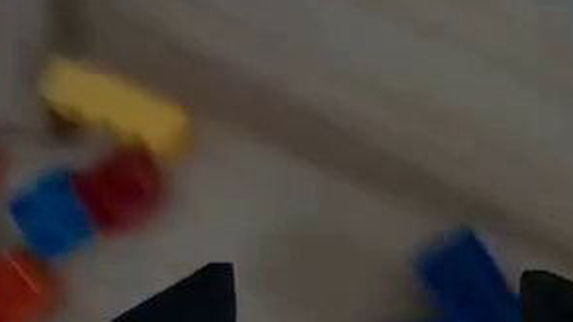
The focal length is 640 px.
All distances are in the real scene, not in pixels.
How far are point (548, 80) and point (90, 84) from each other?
About 22.3 centimetres

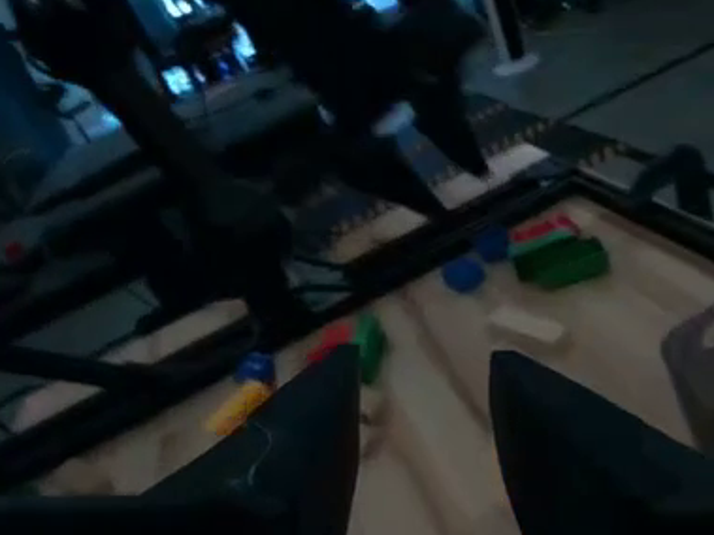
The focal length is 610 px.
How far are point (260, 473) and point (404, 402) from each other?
About 48.1 centimetres

